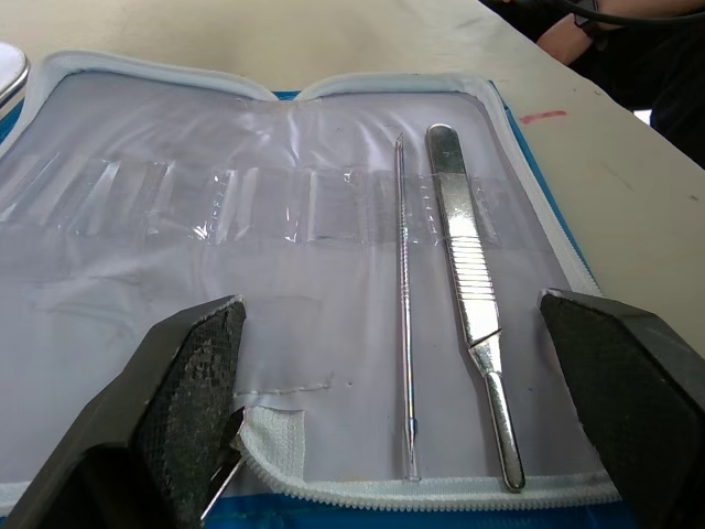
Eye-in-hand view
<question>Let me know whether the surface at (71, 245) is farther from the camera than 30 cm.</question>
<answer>no</answer>
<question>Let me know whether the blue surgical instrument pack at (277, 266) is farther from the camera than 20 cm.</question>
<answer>no</answer>
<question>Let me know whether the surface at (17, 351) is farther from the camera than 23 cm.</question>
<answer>no</answer>
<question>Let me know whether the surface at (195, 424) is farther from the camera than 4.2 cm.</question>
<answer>yes</answer>
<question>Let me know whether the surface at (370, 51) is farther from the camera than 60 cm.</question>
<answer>no</answer>
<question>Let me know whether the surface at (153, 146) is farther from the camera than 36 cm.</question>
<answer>no</answer>
